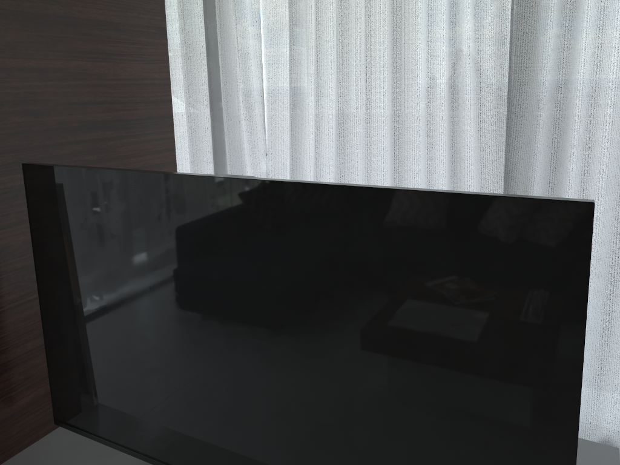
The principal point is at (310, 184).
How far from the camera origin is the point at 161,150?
1845 millimetres

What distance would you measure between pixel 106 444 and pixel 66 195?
627 millimetres

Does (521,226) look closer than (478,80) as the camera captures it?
Yes

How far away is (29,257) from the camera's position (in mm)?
1434

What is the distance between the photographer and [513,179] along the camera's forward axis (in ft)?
6.67

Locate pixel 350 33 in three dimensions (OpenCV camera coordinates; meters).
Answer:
(0.17, -0.64, 2.27)

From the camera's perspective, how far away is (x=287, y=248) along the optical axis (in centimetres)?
98

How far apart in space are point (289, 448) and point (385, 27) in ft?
5.62

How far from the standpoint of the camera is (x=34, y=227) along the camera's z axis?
1322 mm

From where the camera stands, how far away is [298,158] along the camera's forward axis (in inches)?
97.1

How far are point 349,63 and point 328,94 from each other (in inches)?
7.4

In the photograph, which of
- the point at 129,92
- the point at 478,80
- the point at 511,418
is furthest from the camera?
the point at 478,80

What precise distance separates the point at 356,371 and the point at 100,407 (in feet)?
2.42

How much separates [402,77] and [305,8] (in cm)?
56

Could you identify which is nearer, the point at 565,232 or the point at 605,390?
the point at 565,232

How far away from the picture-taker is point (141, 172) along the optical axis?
112 cm

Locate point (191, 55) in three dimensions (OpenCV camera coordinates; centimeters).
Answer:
(-59, -65, 267)

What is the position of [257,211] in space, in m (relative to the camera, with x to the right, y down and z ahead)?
(-0.10, 0.05, 0.99)

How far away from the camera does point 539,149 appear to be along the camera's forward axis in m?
2.01

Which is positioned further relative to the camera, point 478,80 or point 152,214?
point 478,80

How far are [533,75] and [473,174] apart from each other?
44 cm

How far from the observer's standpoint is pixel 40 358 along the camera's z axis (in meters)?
1.48

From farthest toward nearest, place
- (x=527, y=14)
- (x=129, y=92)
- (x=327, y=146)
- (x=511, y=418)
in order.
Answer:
(x=327, y=146), (x=527, y=14), (x=129, y=92), (x=511, y=418)
